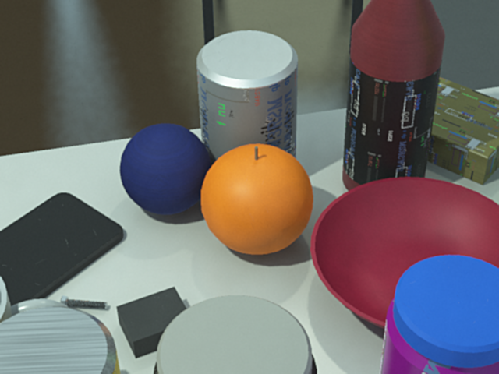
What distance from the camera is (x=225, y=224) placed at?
2.055 ft

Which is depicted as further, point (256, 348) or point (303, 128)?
point (303, 128)

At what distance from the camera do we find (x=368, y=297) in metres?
0.627

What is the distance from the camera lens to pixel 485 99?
75.8cm

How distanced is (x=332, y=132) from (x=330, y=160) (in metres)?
0.038

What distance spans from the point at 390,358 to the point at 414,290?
1.47 inches

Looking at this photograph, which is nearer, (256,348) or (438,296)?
(438,296)

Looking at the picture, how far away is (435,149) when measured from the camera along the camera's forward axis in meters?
0.729

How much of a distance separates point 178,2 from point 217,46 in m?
1.994

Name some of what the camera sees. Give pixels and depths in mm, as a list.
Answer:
- block [149, 319]: 598 mm
- bowl [398, 237]: 670 mm

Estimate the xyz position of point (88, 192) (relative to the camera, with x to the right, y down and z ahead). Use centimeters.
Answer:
(-12.7, 0.4, 72.1)

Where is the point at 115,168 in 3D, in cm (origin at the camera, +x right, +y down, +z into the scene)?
(-10.9, -1.5, 74.2)

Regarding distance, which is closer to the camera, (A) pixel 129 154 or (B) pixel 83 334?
(B) pixel 83 334

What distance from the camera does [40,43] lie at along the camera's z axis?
246.3 cm

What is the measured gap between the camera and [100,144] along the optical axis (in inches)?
30.17

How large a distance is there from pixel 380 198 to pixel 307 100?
5.210ft

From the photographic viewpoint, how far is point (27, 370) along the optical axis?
0.453 m

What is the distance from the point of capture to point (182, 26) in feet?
8.252
